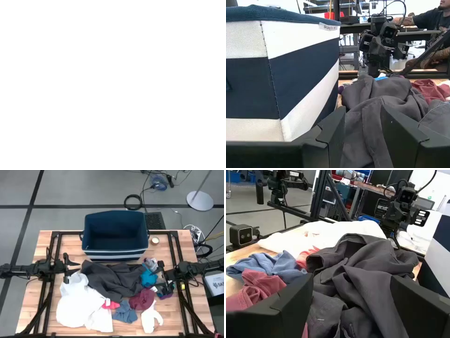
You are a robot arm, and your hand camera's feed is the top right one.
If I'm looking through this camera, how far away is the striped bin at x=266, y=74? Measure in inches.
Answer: 5.5 inches
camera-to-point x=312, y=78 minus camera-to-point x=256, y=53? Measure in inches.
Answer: 4.3 inches
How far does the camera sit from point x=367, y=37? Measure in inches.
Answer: 20.9 inches
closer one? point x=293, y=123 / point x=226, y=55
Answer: point x=226, y=55
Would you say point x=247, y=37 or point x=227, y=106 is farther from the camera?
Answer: point x=227, y=106
